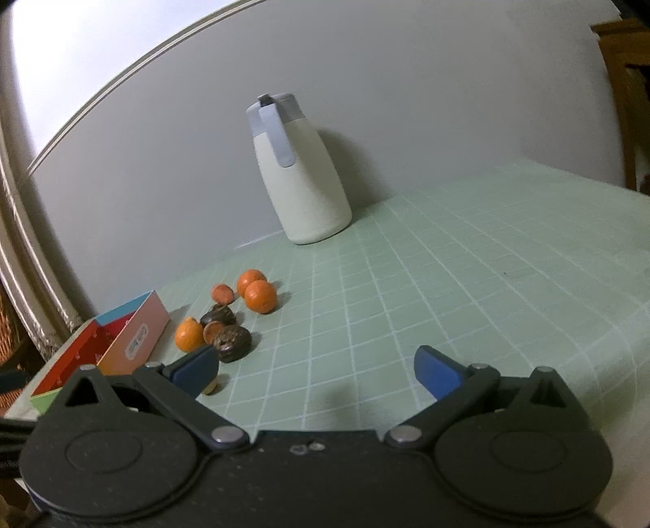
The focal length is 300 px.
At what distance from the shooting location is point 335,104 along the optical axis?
1.764 ft

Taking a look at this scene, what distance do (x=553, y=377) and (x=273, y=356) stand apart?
0.782ft

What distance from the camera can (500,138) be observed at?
536mm

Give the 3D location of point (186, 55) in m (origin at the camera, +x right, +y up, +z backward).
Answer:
(-0.291, 0.491, -0.492)

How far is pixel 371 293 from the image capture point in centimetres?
30.8

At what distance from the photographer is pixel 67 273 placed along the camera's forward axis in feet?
2.39

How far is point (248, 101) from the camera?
1.770ft

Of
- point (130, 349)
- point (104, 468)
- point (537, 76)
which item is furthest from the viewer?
point (537, 76)

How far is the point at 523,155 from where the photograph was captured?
1.782 feet

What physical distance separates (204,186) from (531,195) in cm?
63.1

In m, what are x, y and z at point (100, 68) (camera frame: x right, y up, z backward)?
(-0.573, 0.551, -0.497)

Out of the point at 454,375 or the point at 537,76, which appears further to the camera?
the point at 537,76

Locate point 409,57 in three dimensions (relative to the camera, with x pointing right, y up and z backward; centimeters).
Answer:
(18.9, 45.2, -48.3)

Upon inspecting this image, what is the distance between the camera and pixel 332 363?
236mm

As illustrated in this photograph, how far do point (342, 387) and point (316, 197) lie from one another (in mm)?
351

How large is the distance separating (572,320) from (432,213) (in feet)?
1.04

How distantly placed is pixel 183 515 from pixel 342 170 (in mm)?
620

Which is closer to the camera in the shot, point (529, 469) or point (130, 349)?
point (529, 469)

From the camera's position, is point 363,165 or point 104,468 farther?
point 363,165

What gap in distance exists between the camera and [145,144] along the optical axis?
0.58 metres

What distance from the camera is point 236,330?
0.978 feet

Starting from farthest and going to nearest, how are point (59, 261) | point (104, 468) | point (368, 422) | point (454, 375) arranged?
point (59, 261) → point (368, 422) → point (454, 375) → point (104, 468)

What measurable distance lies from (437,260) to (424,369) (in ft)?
0.72
